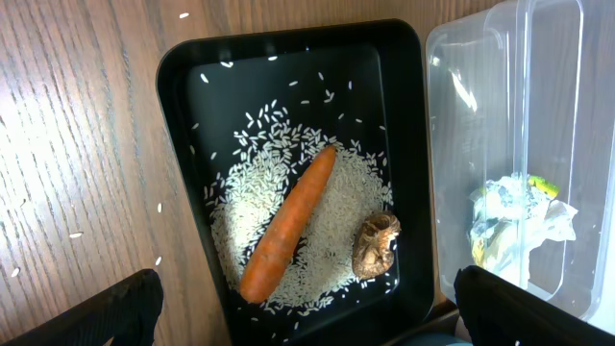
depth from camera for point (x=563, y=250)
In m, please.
~0.334 m.
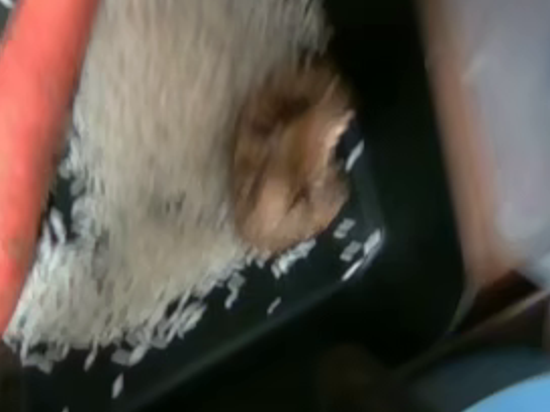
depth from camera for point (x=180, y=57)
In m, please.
~0.198 m.
